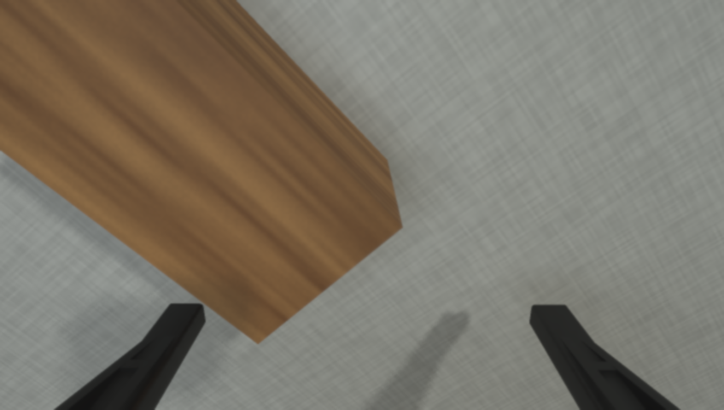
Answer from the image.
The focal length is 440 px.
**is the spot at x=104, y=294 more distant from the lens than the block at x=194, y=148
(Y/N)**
Y

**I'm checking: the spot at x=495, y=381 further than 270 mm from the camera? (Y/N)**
N

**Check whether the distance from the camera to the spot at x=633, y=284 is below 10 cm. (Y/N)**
N

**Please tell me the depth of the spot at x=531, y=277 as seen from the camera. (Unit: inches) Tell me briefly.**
The spot at x=531, y=277 is at a depth of 6.8 in.

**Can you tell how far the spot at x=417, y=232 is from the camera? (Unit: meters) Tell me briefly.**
The camera sees the spot at x=417, y=232 at a depth of 0.165 m.

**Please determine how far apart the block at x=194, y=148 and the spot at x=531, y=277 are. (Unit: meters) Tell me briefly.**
Between the block at x=194, y=148 and the spot at x=531, y=277, the distance is 0.136 m.

